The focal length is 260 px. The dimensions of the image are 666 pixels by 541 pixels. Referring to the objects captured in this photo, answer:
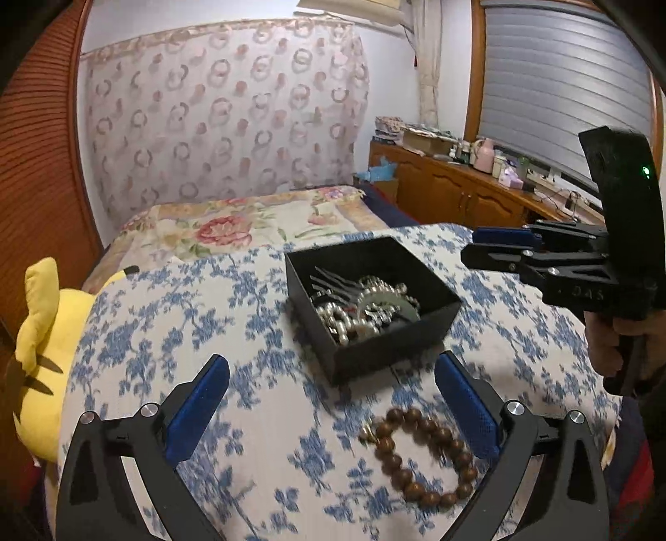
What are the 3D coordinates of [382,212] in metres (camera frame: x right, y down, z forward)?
(0.248, -0.353, 1.231)

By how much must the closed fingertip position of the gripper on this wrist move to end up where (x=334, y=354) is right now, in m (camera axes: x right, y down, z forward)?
(0.002, 0.013, 0.039)

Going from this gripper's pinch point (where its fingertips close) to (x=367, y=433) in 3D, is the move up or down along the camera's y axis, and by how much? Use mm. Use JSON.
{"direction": "down", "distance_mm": 76}

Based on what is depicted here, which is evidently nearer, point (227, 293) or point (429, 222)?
point (227, 293)

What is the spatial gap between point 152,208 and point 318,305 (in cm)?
127.9

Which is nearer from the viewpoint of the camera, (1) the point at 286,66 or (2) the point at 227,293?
(2) the point at 227,293

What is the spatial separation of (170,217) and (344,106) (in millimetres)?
1619

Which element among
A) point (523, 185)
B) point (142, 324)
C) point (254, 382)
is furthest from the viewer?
point (523, 185)

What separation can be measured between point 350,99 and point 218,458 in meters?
2.322

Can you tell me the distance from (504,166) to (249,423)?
177.7cm

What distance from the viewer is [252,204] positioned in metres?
1.245

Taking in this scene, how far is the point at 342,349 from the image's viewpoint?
0.169m

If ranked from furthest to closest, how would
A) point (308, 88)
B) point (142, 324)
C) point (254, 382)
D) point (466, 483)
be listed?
point (308, 88) > point (142, 324) > point (254, 382) > point (466, 483)

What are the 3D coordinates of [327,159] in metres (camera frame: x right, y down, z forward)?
(-0.042, -1.066, 2.015)

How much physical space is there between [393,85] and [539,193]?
5.208 ft

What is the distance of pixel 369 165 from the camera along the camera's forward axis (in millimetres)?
2217

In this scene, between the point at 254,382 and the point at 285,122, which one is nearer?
the point at 254,382

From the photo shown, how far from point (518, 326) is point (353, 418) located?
0.801 feet

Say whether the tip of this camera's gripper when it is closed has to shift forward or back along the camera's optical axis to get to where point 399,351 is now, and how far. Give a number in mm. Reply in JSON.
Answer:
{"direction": "forward", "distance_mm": 77}

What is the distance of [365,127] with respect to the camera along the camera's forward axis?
1.998 meters

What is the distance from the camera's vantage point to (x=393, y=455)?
0.477 feet

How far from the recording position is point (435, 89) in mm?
1594

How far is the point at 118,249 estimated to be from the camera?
0.805 metres

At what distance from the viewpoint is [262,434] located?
16.3 centimetres

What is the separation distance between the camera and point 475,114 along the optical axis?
56.56 inches

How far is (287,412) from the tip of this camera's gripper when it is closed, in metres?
0.090

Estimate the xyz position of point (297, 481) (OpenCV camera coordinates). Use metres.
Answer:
(-0.024, 0.136, 0.136)
